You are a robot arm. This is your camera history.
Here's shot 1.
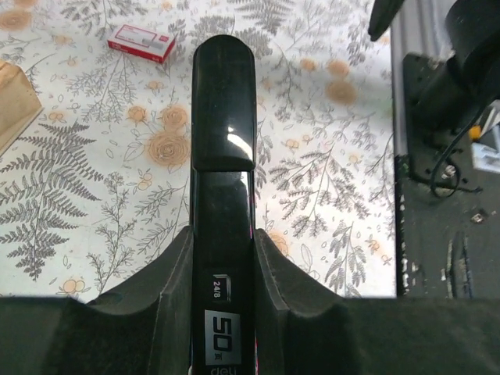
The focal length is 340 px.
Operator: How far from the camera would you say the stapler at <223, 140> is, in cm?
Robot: 13.4 cm
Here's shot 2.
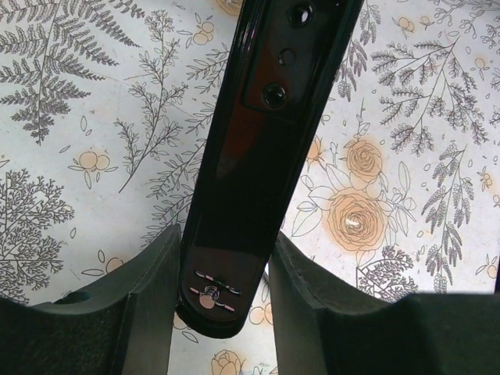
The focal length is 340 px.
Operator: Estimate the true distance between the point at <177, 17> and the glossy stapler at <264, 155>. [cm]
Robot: 15.5 cm
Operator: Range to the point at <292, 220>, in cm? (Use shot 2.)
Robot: 20.5 cm
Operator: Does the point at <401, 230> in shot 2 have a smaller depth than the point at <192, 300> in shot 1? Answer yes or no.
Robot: no
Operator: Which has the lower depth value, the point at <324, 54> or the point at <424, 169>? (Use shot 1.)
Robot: the point at <424, 169>
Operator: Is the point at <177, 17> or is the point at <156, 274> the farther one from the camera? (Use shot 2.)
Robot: the point at <177, 17>
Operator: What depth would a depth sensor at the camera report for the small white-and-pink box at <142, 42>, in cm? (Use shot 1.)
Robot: 38.8 cm
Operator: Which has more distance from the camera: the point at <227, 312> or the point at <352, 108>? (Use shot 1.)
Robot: the point at <352, 108>
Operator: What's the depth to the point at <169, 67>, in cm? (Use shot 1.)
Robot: 38.9 cm
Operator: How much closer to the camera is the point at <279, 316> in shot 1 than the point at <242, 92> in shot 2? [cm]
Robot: 3.2 cm
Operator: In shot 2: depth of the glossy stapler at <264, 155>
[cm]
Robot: 10.9 cm
